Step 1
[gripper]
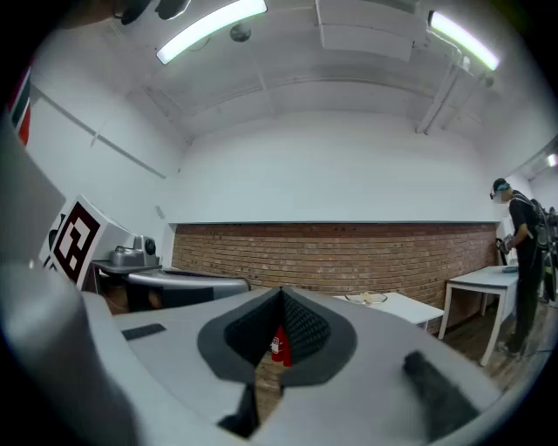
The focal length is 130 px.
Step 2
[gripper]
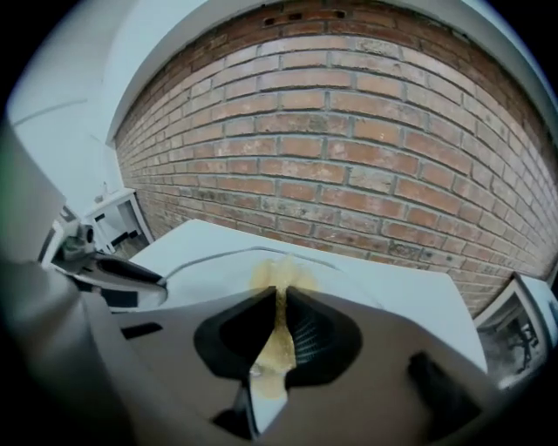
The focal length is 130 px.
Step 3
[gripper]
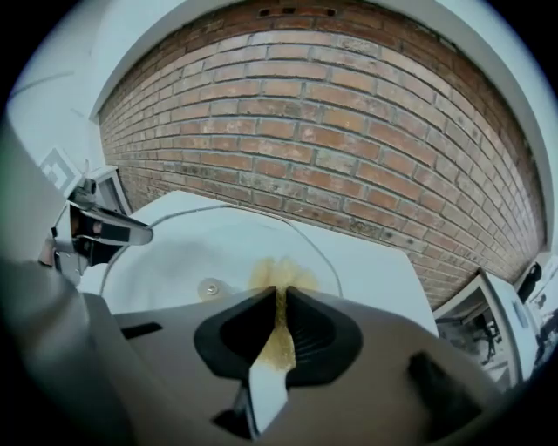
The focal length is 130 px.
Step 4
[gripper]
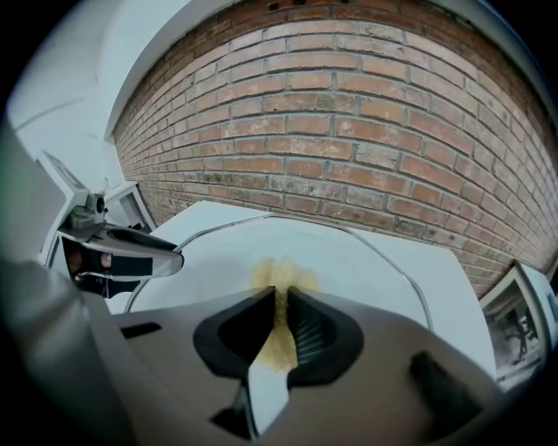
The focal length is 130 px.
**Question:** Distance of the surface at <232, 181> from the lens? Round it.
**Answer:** Around 0.5m

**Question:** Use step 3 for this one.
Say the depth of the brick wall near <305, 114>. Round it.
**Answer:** Around 0.3m

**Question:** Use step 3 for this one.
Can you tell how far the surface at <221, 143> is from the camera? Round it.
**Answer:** Around 0.4m

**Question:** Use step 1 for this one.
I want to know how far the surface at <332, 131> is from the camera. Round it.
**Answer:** Around 1.4m

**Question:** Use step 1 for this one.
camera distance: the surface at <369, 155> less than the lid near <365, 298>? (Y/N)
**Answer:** N

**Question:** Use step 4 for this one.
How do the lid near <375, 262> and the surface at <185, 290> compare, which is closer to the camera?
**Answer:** The surface at <185, 290>

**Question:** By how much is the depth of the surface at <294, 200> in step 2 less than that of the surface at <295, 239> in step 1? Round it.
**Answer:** 1.0m

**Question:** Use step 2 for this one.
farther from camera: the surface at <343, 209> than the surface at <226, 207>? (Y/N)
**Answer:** N

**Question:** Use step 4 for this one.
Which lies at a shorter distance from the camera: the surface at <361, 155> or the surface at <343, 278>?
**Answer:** The surface at <343, 278>

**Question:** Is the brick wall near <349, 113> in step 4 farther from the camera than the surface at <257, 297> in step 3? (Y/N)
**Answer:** Y

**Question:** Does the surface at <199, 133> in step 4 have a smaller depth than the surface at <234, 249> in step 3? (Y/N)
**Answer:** N

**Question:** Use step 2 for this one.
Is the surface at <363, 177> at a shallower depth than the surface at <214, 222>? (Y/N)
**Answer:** Y

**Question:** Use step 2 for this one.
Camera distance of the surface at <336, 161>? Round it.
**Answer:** Around 0.3m

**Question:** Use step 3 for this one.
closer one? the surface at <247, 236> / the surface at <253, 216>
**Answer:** The surface at <247, 236>

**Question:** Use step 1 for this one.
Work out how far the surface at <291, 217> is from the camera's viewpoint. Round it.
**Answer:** Around 1.3m

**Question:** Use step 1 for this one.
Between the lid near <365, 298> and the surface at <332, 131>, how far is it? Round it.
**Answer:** Around 1.9m

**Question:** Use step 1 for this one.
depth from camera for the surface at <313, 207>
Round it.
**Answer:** Around 1.3m

